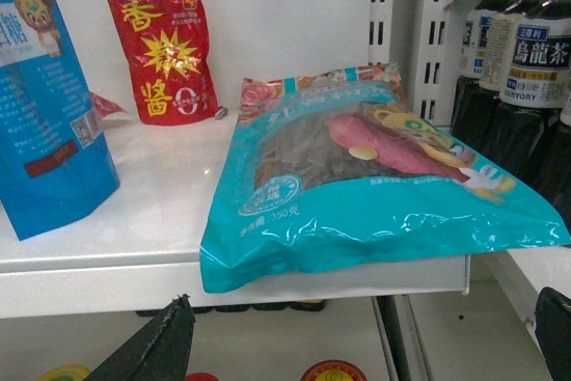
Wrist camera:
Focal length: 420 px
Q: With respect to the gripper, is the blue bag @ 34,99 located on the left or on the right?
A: Left
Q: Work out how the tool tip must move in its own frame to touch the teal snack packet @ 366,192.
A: 18 mm to the right, then 39 mm down, then 144 mm forward
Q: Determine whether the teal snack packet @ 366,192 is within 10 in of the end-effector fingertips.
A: Yep
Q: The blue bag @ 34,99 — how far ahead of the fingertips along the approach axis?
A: ~195 mm
